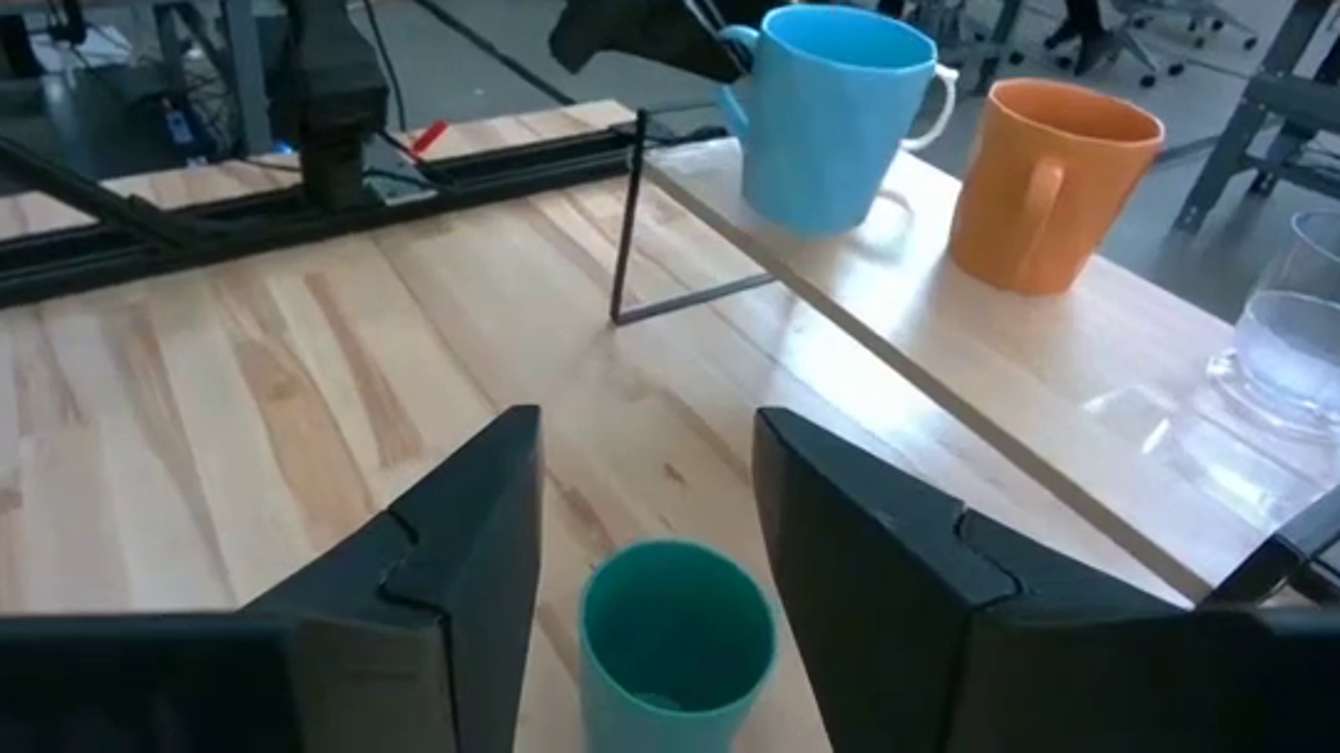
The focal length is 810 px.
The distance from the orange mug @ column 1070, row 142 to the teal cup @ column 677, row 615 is 29.2 cm.
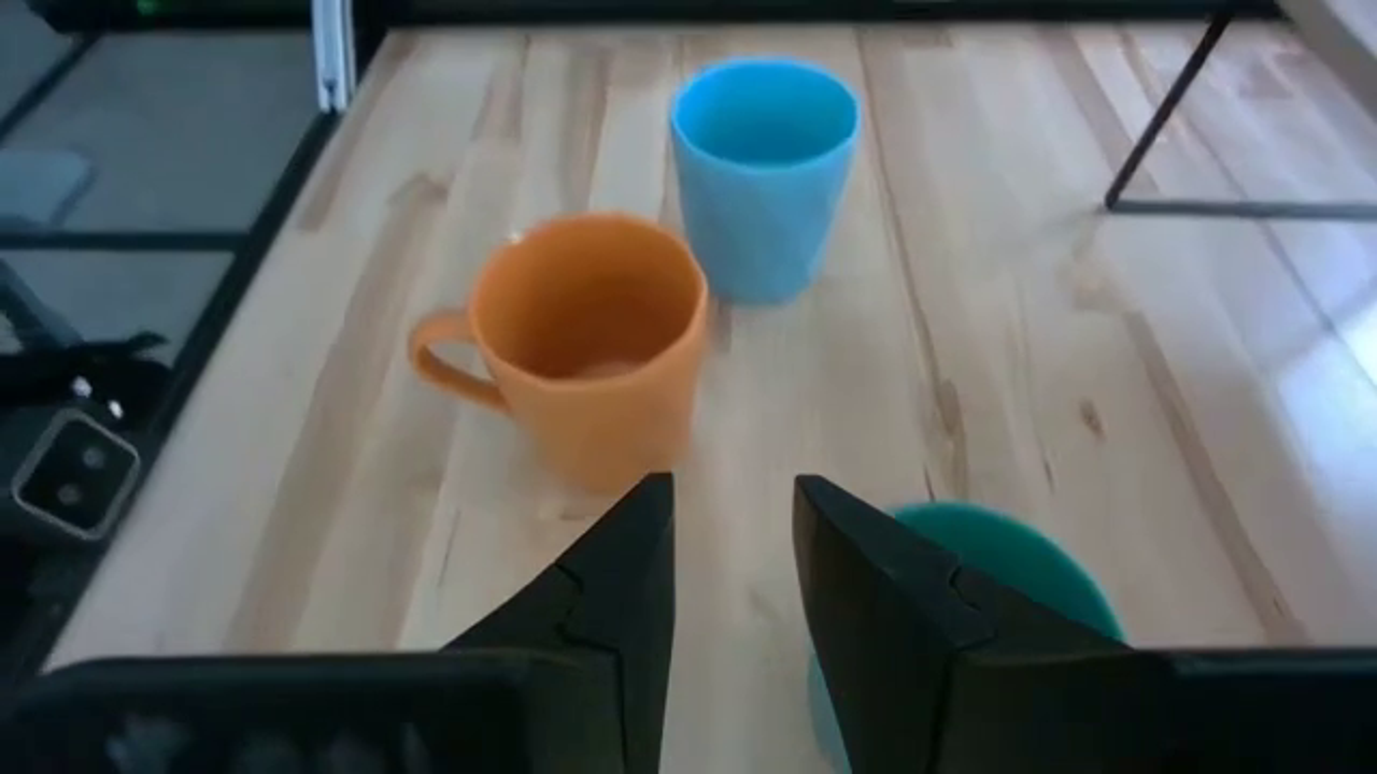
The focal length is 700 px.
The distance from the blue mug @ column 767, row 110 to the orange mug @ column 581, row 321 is 14.8 cm.
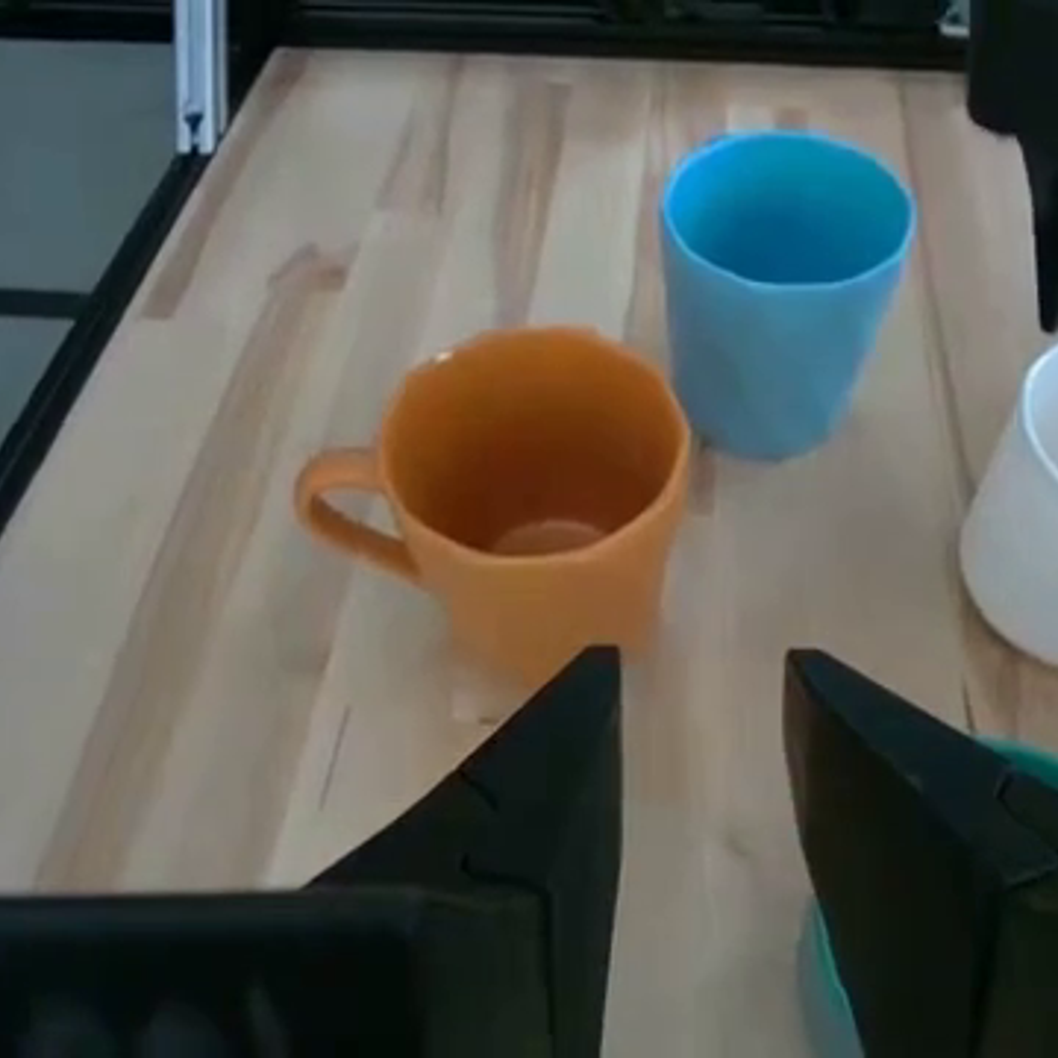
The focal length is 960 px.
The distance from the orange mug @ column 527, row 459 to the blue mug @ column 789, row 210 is 14.5 cm.
